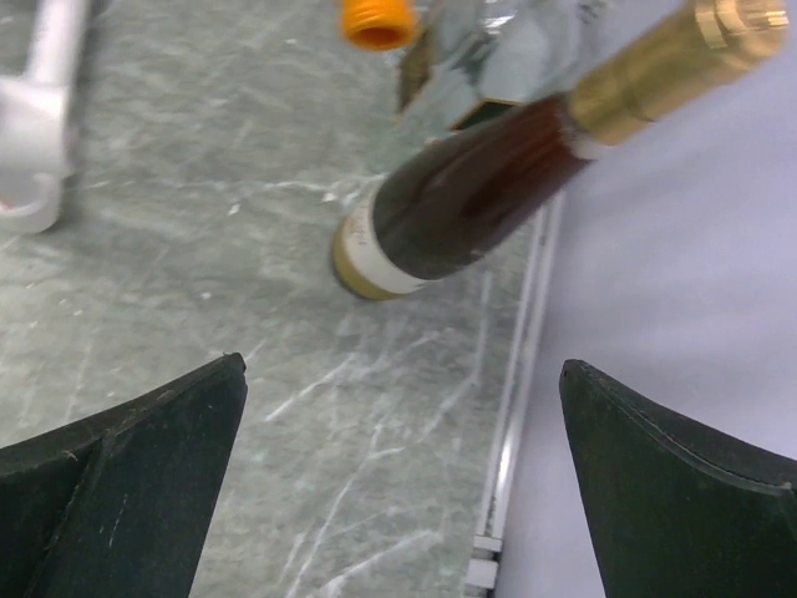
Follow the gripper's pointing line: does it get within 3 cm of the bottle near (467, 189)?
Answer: No.
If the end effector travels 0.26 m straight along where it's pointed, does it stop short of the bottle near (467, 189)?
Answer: No.
